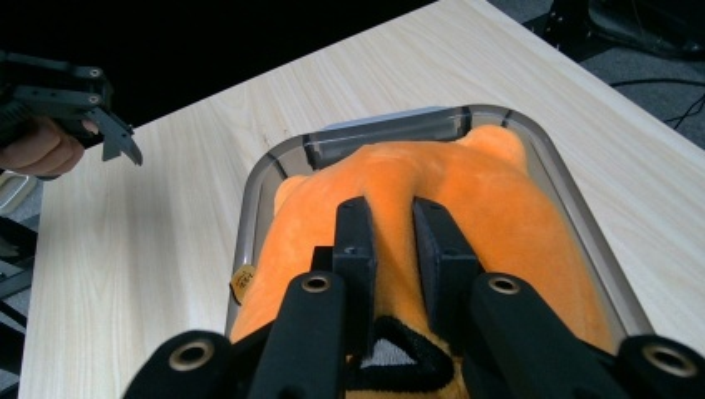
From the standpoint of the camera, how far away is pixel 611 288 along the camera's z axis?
5.54 inches

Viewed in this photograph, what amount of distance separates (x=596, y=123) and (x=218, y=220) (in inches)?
14.87

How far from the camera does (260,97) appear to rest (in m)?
0.449

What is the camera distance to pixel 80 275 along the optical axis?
348 millimetres

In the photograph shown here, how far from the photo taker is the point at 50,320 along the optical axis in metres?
0.326

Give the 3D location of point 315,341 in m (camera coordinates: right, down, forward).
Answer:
(-0.005, 0.021, 0.053)

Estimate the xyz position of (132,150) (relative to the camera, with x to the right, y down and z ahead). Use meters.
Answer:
(-0.148, -0.033, 0.241)

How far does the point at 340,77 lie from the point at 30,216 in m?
1.515

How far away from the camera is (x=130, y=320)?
1.025ft

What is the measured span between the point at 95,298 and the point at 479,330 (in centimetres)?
38.0

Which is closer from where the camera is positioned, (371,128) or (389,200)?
(389,200)

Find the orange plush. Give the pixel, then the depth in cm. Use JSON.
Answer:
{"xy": [499, 206], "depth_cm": 10.2}

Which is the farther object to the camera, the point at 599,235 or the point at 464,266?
the point at 599,235

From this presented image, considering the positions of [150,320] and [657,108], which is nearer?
[150,320]

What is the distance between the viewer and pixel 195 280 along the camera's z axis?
1.063 ft

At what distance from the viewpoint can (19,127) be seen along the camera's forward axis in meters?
0.253

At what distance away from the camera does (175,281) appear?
1.070 ft

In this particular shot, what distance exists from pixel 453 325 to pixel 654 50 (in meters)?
1.700
